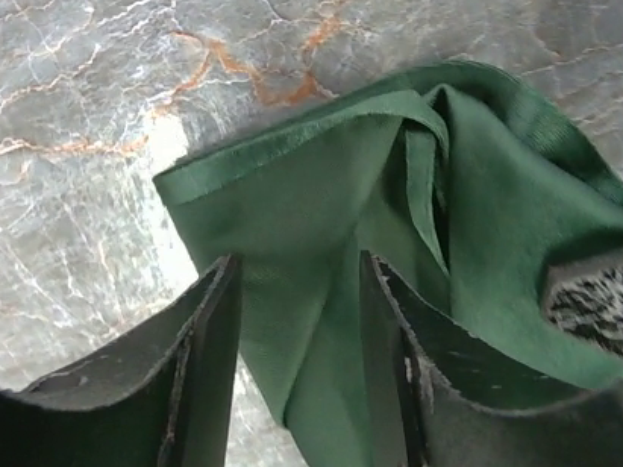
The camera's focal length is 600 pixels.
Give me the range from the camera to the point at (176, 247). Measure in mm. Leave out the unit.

173

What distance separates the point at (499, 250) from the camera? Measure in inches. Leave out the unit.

5.6

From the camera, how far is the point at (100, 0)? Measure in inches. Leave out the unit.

6.0

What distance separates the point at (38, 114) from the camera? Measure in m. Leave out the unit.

0.162

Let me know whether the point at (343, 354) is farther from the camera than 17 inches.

No

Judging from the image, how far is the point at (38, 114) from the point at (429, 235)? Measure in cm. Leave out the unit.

11.3

